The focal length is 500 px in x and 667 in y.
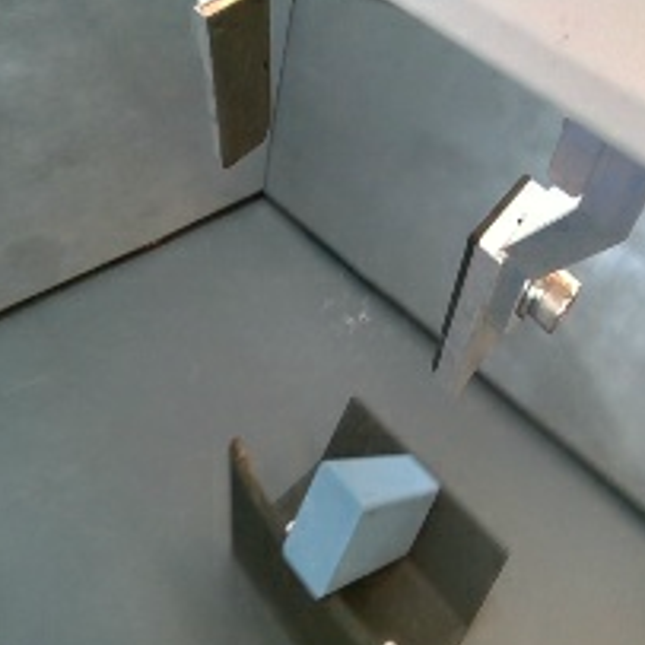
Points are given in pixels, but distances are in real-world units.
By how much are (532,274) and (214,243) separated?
43.1 centimetres

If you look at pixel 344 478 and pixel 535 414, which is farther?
pixel 535 414

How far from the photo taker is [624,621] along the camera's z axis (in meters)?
0.30

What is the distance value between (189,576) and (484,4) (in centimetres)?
27.9

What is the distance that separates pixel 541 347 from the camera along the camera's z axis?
0.39 metres

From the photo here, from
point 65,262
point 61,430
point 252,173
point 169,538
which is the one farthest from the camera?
point 252,173

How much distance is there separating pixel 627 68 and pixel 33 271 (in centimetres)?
44.9

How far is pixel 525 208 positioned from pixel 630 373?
0.32 m

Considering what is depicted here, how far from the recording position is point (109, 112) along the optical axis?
458 mm

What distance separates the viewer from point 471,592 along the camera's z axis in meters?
0.28

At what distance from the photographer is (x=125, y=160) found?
18.24 inches

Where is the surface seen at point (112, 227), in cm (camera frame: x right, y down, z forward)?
(-19.3, -6.6, 45.2)

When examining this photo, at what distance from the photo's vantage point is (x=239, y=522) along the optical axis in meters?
0.27

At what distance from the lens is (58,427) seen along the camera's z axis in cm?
34.0

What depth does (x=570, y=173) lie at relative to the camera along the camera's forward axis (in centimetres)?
9.1

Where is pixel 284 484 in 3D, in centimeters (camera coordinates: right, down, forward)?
(-2.6, 8.2, 33.3)

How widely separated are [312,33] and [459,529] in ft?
1.47

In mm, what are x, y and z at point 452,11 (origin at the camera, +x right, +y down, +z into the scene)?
(19, -35, 75)

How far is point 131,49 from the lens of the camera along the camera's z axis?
1.561ft

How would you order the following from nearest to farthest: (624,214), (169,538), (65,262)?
(624,214), (169,538), (65,262)

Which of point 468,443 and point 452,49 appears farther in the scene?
point 452,49

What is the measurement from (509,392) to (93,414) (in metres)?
0.32

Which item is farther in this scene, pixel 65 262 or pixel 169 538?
pixel 65 262
